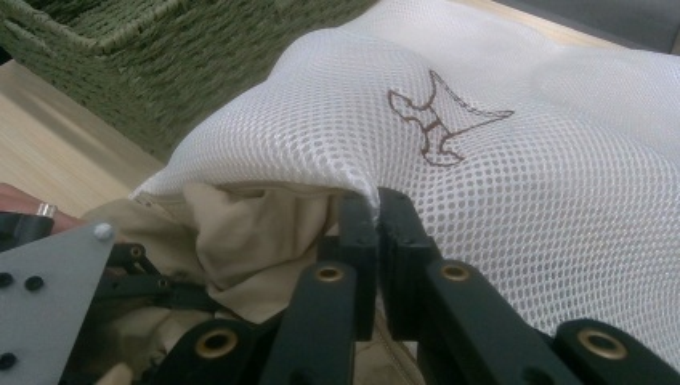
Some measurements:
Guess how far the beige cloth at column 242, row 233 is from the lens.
Maybe 13.0 cm.
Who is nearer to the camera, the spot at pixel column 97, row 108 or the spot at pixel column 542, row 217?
Closer: the spot at pixel column 542, row 217
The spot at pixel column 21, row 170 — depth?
About 29.3 cm.
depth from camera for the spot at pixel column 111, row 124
30.8 cm.
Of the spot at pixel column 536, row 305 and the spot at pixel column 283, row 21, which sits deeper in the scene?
The more distant is the spot at pixel column 283, row 21.
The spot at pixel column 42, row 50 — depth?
The depth is 26.2 cm.
